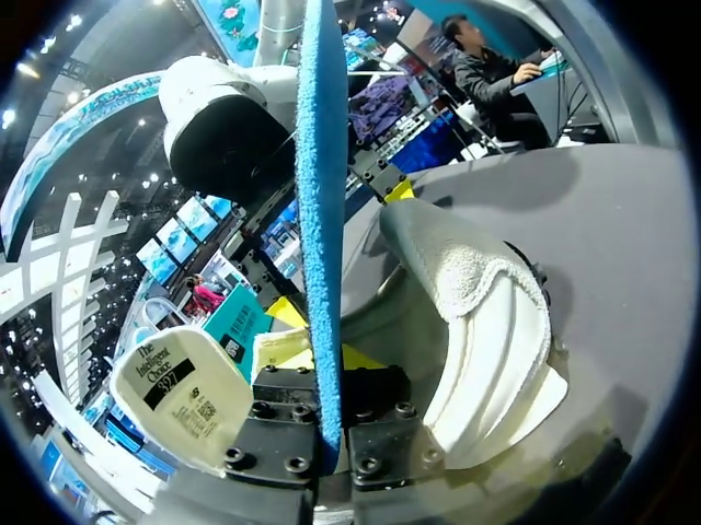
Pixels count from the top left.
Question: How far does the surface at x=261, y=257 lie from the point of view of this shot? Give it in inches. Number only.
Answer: 6.4

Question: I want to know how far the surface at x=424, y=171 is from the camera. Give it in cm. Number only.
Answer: 59.8

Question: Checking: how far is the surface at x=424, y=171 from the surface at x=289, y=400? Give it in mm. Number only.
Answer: 661

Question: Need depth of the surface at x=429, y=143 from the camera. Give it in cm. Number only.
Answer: 212.6

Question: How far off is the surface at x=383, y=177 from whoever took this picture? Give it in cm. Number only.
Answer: 12.8

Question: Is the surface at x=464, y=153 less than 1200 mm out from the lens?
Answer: no

